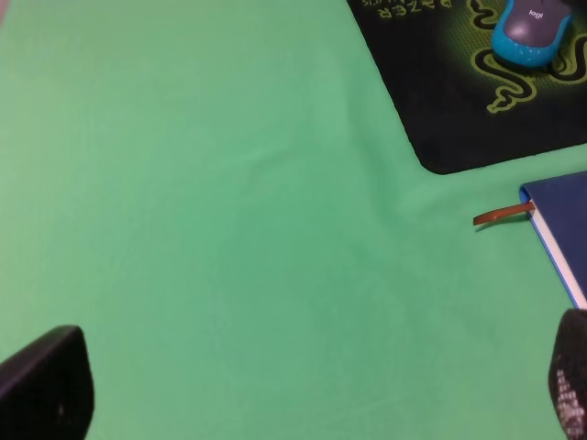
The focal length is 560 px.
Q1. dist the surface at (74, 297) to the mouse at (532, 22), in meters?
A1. It's about 0.42 meters.

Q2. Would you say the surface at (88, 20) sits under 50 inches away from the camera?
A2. Yes.

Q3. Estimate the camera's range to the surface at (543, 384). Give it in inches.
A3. Close to 14 inches.

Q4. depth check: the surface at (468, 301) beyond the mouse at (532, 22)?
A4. No.

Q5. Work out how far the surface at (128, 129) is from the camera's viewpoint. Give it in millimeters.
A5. 462 millimeters from the camera.

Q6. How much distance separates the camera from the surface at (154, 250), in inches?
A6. 16 inches or so.

